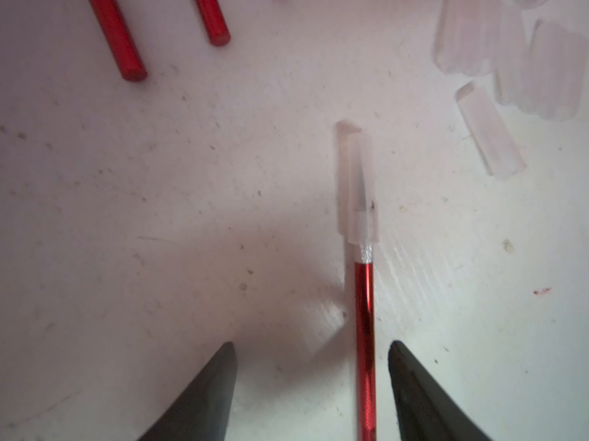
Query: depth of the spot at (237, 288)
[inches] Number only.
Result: 3.9
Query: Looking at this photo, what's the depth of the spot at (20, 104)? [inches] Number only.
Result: 3.2
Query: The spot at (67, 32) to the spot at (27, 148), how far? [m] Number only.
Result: 0.037
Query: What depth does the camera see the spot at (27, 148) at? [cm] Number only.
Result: 8.3
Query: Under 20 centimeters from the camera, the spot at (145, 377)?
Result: Yes
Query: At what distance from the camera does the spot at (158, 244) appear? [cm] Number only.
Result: 9.2
